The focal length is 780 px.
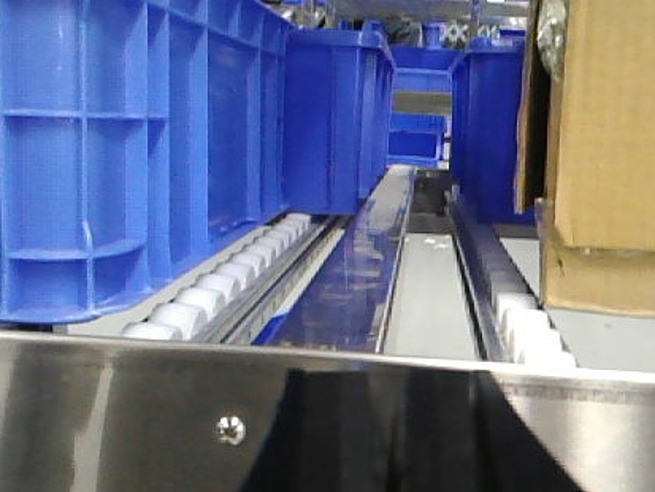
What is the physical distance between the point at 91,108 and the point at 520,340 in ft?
0.715

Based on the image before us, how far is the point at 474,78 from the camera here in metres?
0.735

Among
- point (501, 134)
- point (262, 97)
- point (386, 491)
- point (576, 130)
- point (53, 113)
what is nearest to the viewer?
point (386, 491)

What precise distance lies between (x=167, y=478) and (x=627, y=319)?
25.4 centimetres

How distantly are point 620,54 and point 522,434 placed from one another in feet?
1.103

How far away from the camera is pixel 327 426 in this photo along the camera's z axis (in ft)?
0.315

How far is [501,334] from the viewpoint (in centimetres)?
41.5

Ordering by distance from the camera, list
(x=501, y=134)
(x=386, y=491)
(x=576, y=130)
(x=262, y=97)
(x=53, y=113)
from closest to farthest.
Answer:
(x=386, y=491)
(x=53, y=113)
(x=576, y=130)
(x=262, y=97)
(x=501, y=134)

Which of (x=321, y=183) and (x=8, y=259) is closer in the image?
(x=8, y=259)

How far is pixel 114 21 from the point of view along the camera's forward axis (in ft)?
1.076

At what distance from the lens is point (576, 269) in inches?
16.34

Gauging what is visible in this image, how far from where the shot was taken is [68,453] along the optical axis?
257 millimetres

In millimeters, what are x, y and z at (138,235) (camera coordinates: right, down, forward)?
(-83, -5, 355)

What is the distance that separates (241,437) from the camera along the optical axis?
0.842 ft

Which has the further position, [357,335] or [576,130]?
[576,130]

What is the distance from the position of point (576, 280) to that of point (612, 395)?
18.2cm

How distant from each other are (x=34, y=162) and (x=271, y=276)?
0.839 ft

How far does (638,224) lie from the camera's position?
0.394m

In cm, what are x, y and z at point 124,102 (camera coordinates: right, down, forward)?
(-8.6, -6.2, 34.3)

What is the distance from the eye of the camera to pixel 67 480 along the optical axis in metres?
0.256

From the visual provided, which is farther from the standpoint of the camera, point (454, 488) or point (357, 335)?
point (357, 335)

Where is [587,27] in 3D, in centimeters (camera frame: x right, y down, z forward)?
(13.1, -11.0, 38.6)

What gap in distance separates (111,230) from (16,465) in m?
0.113
